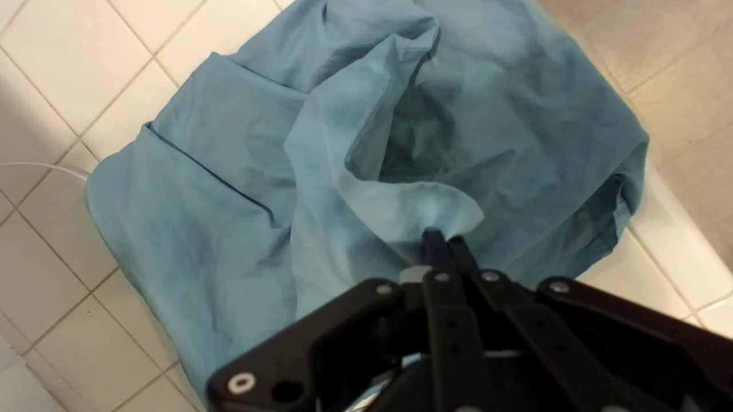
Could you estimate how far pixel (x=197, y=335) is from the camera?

35.3 centimeters.

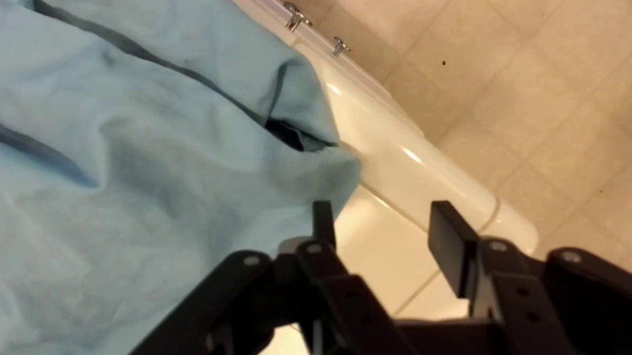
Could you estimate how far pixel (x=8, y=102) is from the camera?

21.9 centimeters.

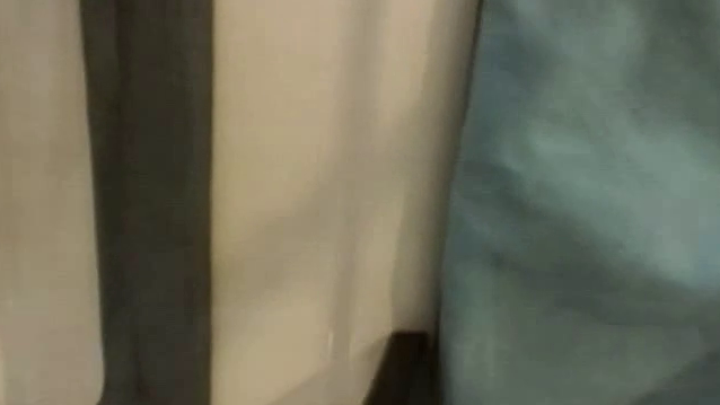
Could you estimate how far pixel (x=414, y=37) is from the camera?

14.2 centimeters.

